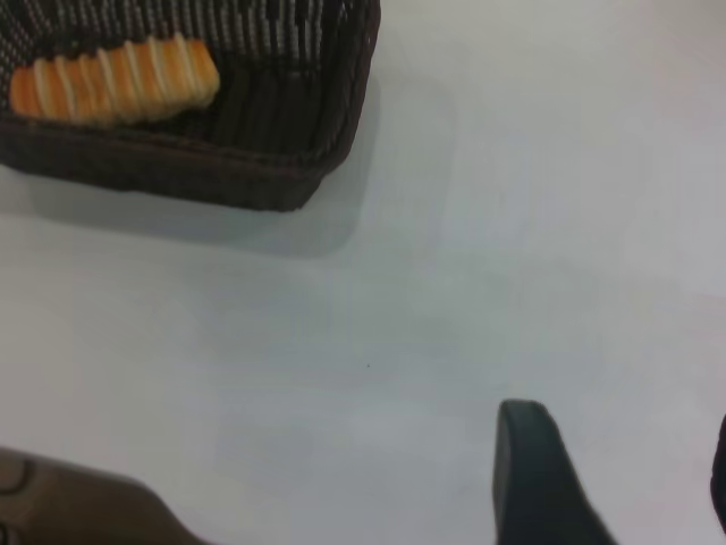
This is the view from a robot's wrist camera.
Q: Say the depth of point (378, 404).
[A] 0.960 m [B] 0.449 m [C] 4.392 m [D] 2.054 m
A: B
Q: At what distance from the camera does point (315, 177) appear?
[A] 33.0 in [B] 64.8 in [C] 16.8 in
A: C
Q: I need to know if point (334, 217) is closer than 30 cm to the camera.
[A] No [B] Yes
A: A
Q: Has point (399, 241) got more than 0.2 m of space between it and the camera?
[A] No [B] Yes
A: B
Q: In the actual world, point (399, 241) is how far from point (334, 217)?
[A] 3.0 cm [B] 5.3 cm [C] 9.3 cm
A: B
